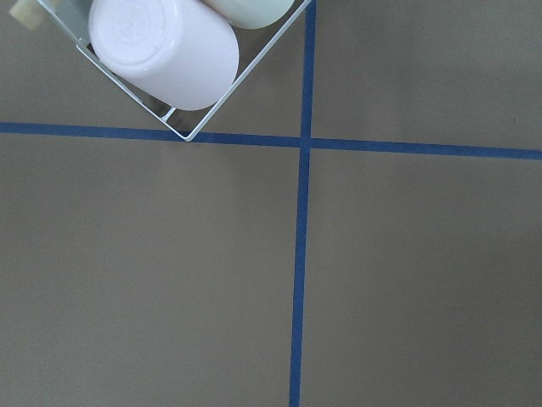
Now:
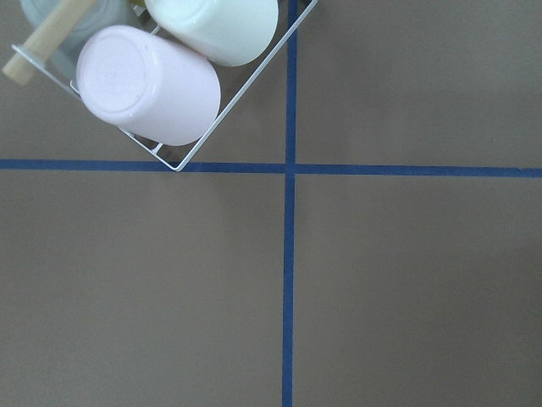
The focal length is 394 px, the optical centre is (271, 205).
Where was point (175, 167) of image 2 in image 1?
[186, 136]
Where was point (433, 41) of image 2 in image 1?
[459, 14]
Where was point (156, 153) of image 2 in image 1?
[166, 121]
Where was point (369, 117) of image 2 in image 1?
[389, 92]
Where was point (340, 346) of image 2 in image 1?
[349, 327]
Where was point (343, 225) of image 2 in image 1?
[358, 204]
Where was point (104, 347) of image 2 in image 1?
[107, 321]
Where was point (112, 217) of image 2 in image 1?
[118, 187]
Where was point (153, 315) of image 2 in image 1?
[159, 290]
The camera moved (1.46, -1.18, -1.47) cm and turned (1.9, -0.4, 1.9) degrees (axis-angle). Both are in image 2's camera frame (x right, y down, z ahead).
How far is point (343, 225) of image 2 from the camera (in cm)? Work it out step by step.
Match in image 1: (358, 204)
Lens distortion: small
Corrected for the turn = (358, 204) rotated by (-1.9, 0.4, -1.9) degrees = (361, 214)
Disparity in x = 361 - 343 = 18 px
Pixels from centre = 361 - 271 = 90 px
Depth = (focal length * move right - pixels from centre * move ahead) / disparity = (394 * 1.46 - 90 * (-1.47)) / 18 = (575.24 - (-132.3)) / 18 = 707.54 / 18 = 39.3 cm
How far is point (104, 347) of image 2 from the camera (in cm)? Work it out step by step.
Match in image 1: (107, 321)
Lens distortion: small
Corrected for the turn = (107, 321) rotated by (-1.9, 0.4, -1.9) degrees = (113, 340)
Disparity in x = 113 - 104 = 9 px, too small to triangulate
Depth by eye: about 38.2 cm
